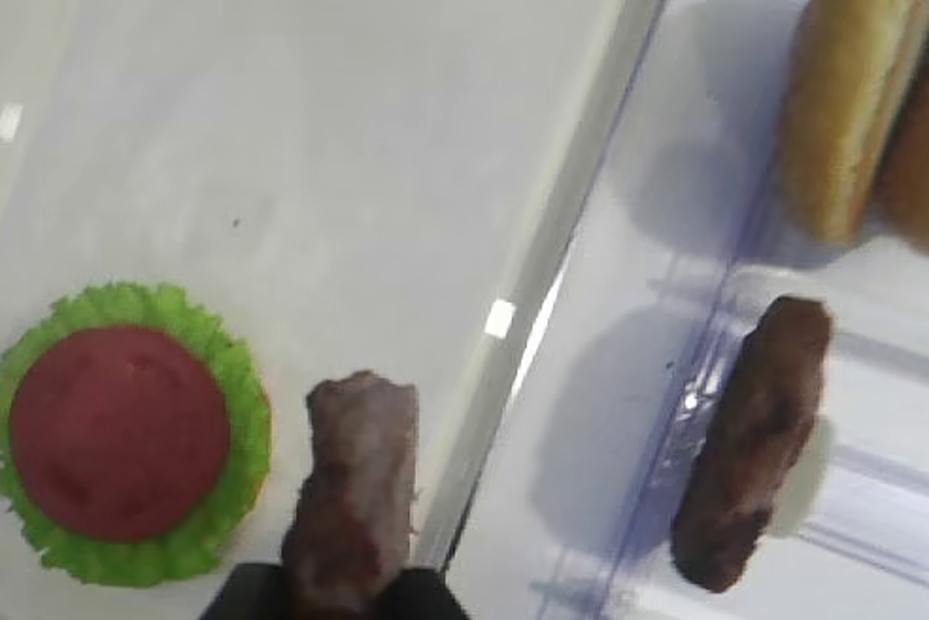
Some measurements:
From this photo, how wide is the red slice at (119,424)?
About 0.081 metres across.

